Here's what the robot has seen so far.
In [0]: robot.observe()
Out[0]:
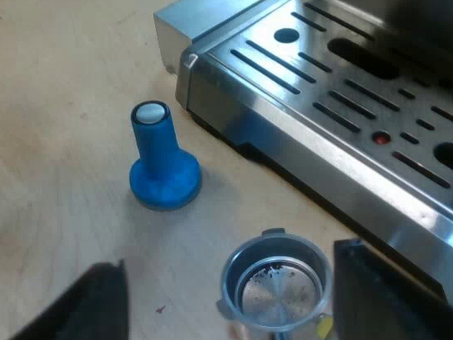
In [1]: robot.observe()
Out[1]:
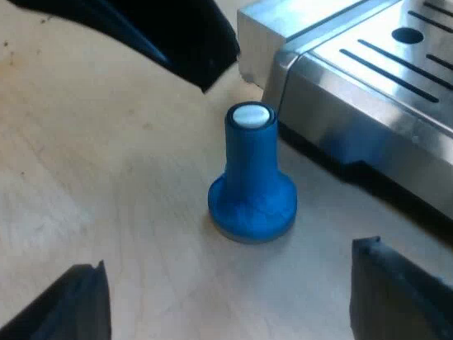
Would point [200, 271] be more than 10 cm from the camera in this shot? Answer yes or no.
Yes

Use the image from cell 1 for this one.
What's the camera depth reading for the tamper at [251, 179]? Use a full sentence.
The tamper at [251, 179] is at a depth of 26 cm.

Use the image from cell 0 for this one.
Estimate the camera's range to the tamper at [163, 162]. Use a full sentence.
Measured from the camera, the tamper at [163, 162] is 33 cm away.

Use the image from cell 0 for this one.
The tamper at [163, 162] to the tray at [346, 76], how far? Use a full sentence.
Between the tamper at [163, 162] and the tray at [346, 76], the distance is 14 cm.

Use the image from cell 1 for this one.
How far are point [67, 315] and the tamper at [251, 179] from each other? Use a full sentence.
From point [67, 315] to the tamper at [251, 179] it is 17 cm.

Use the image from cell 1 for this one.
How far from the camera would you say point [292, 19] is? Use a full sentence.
The distance between the lens and point [292, 19] is 34 cm.

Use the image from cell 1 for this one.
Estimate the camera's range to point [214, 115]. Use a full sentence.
The depth at point [214, 115] is 36 cm.

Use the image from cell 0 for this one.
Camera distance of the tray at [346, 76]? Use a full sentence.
The range from the camera to the tray at [346, 76] is 34 cm.

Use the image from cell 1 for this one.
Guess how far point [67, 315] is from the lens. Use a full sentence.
From the lens, point [67, 315] is about 9 cm away.

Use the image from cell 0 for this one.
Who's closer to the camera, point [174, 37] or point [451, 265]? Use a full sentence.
The nearer to the camera, of point [174, 37] and point [451, 265], is point [451, 265].

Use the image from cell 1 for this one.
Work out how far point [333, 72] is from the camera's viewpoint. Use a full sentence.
From the lens, point [333, 72] is about 29 cm away.

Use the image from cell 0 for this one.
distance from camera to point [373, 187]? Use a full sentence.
The range from the camera to point [373, 187] is 29 cm.

